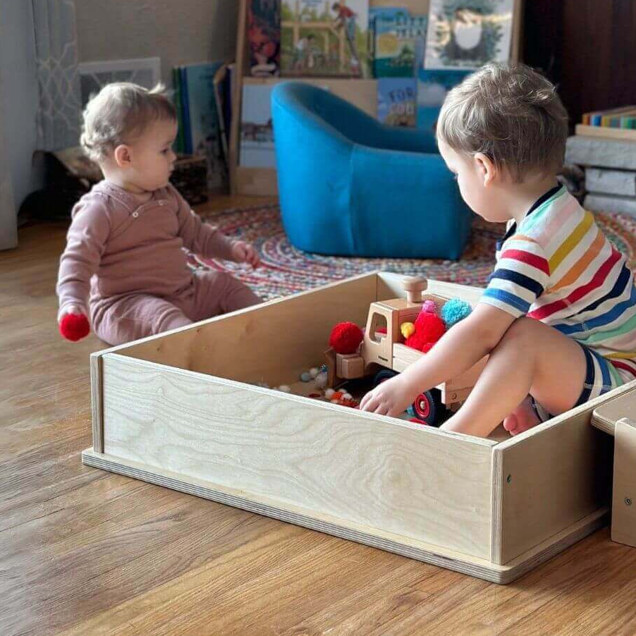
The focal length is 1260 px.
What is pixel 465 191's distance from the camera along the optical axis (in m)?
1.96

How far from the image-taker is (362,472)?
176cm

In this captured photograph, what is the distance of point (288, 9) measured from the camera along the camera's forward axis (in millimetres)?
4468

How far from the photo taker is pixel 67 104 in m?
4.03

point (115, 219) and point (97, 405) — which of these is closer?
point (97, 405)

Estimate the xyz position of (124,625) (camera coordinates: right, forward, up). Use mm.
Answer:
(-236, 1571, -376)

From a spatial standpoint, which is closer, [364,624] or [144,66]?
[364,624]

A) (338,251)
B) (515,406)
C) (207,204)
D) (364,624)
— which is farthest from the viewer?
(207,204)

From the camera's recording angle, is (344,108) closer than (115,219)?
No

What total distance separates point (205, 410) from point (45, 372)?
2.55 feet

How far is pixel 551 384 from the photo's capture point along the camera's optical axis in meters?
1.90

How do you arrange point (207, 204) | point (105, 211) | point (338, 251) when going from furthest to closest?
point (207, 204), point (338, 251), point (105, 211)

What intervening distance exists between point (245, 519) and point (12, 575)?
1.11ft

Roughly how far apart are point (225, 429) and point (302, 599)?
35cm

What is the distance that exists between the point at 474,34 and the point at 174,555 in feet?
9.78

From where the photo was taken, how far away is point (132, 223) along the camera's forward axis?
261cm

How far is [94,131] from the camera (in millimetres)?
2540

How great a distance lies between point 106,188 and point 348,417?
3.50ft

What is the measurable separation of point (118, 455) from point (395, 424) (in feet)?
1.88

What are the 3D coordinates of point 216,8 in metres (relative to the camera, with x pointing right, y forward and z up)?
(-0.38, 4.67, 1.15)

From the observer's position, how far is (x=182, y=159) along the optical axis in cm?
421

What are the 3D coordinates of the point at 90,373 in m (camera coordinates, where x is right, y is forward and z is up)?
(-0.40, 2.26, -0.10)

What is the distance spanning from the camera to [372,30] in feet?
14.5
